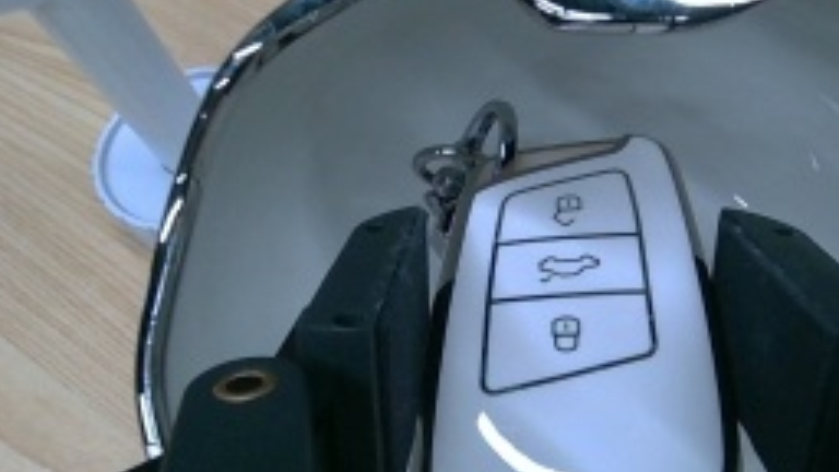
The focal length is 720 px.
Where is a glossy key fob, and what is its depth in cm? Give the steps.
Position in the image: (578, 427)
Endpoints: (434, 352), (712, 352)
Size in pixels = 712 - 434 = 278 px
Actual size: about 3.6 cm
Distance from the camera = focal length * actual size / size in pixels = 720 * 3.6 / 278 = 9.3 cm
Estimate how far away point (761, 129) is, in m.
0.139
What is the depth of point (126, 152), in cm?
21.0
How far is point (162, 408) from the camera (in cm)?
9.7
